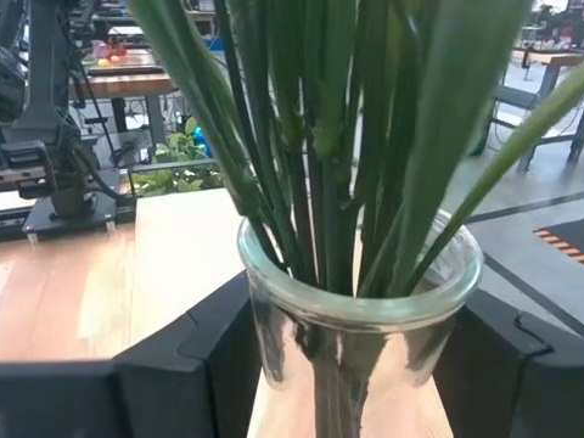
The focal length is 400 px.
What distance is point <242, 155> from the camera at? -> 2.8 in.
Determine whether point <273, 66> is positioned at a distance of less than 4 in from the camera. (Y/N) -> Y.
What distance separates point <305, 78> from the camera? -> 2.5 in.
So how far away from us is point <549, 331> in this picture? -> 2.6 in.
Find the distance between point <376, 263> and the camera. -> 3.0 in.
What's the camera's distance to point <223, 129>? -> 2.6 in.
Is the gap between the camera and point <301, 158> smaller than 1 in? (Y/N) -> N.
